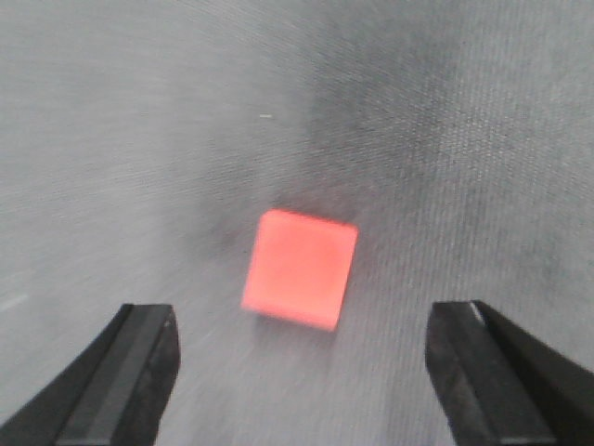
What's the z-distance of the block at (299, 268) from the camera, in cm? 16.1 cm
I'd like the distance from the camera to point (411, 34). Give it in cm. 18.2 cm
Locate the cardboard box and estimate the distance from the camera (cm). not in view
